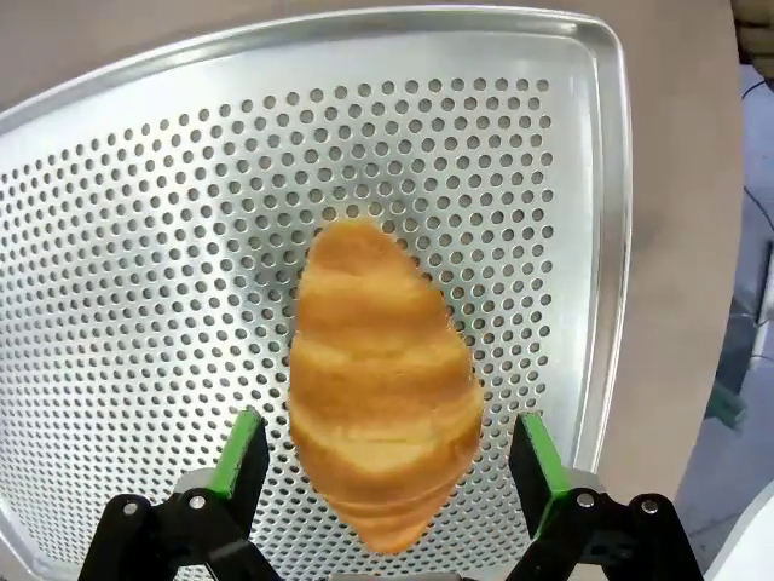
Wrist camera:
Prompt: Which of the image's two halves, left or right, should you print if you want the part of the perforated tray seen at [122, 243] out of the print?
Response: right

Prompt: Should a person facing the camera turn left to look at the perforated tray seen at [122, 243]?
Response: no

